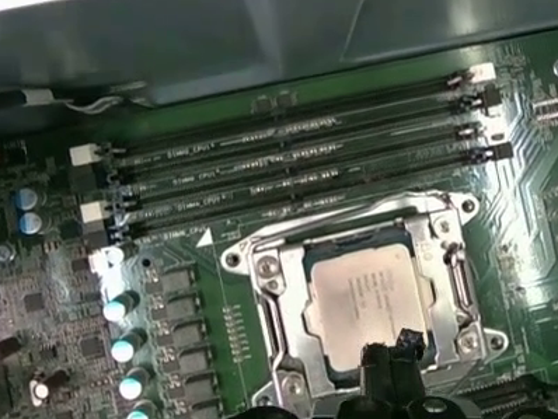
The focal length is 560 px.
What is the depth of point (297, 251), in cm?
21.2
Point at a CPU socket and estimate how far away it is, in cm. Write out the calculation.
Position in the image: (344, 276)
Opposite edges: (263, 327), (470, 279)
Apparent size = √((470 − 263)² + (327 − 279)²) = 212 px
Real size ≈ 8.3 cm
Distance = focal length × real size ÷ apparent size = 560 × 8.3 ÷ 212 = 21.9 cm
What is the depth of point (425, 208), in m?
0.220
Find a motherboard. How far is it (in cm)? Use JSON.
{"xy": [163, 272], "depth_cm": 21.0}
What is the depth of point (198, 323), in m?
0.209
